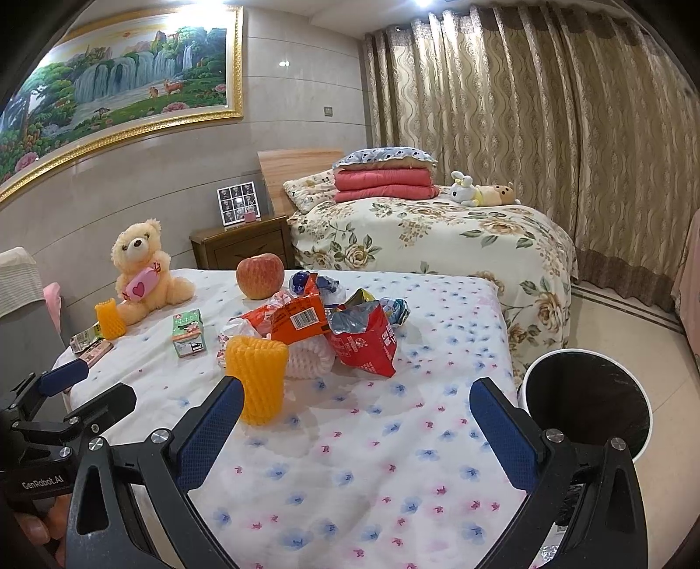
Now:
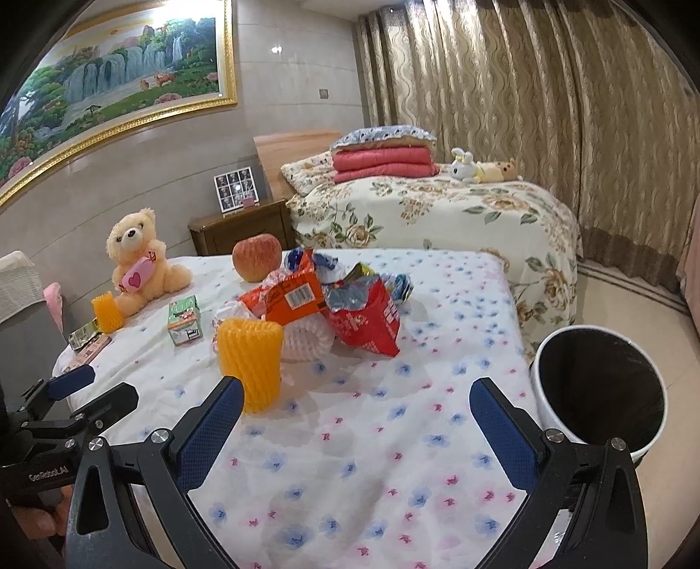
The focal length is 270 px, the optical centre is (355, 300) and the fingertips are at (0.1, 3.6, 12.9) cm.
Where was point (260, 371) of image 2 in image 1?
[265, 387]
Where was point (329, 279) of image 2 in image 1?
[330, 300]
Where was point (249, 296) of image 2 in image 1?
[254, 314]
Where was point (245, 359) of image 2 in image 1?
[252, 375]
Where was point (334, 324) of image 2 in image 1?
[335, 345]
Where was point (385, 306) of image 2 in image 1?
[383, 330]
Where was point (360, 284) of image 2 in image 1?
[361, 309]
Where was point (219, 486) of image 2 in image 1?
[223, 492]
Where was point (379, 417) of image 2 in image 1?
[375, 432]
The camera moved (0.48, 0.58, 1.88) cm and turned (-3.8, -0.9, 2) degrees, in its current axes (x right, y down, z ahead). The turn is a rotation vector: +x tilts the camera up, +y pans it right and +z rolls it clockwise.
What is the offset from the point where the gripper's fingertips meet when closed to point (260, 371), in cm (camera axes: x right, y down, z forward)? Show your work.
Same point in image 1: (265, 387)
Lens distortion: small
Corrected for the turn = (265, 387) rotated by (3.8, 0.9, -2) degrees = (274, 370)
Disparity in x = 274 - 260 = 14 px
Pixels from centre = 274 - 355 = -81 px
Depth = (focal length × move right - pixels from centre × move ahead) / disparity = (270 × 0.48 - (-81) × 1.88) / 14 = (129.6 - (-152.28)) / 14 = 281.88 / 14 = 20.1 cm
Right of the camera ≈ -7.6 cm
Down from the camera ≈ 5.7 cm
Offset = (right, down, depth) - fingertips = (-7.6, 5.7, 20.1) - (0.1, 3.6, 12.9) = (-7.7, 2.1, 7.2) cm
Is that point where the fingertips would close? no
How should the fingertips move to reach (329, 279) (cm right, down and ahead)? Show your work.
Same point in image 1: (330, 300)
Lens distortion: small
Corrected for the turn = (330, 300) rotated by (3.8, 0.9, -2) degrees = (334, 283)
Disparity in x = 334 - 329 = 5 px, too small to triangulate
Depth by eye ≈ 35.1 cm
Right of the camera = (x - centre x) × depth / focal length = (329 - 355) × 35.1 / 270 = -3.4 cm
Down from the camera = (y - centre y) × depth / focal length = (279 - 300) × 35.1 / 270 = -2.7 cm
Offset = (right, down, depth) - fingertips = (-3.4, -2.7, 35.1) - (0.1, 3.6, 12.9) = (-3.5, -6.3, 22.2) cm
Is that point where the fingertips would close? no
